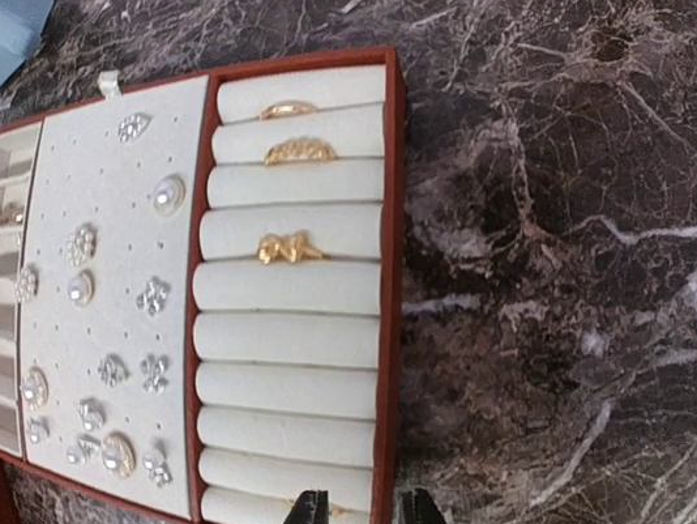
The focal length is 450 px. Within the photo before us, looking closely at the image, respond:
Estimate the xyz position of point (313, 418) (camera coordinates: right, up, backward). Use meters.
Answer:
(-0.010, -0.044, -0.120)

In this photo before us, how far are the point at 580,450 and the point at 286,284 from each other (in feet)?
0.344

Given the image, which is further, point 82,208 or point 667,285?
point 82,208

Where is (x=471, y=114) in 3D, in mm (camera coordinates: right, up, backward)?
(41, 50, -141)

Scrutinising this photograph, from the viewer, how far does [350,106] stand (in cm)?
12.8

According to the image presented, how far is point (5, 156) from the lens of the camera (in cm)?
18.4

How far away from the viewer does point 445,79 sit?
0.144 metres

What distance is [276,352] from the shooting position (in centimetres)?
12.3

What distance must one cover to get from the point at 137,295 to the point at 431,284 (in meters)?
0.095

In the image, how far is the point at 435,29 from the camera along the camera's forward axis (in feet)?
0.484

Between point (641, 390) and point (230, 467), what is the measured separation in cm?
13.2

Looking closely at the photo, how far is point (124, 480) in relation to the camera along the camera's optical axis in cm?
13.1

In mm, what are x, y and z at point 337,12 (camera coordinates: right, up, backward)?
(-5, 98, -158)

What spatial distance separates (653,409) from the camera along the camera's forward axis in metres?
0.115

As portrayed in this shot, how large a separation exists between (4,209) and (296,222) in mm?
174

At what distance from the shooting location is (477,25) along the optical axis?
0.144 m

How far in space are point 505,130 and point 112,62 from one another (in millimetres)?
181

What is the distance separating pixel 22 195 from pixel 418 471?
0.217m

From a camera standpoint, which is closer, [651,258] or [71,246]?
[651,258]

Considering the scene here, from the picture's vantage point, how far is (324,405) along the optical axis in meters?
0.118
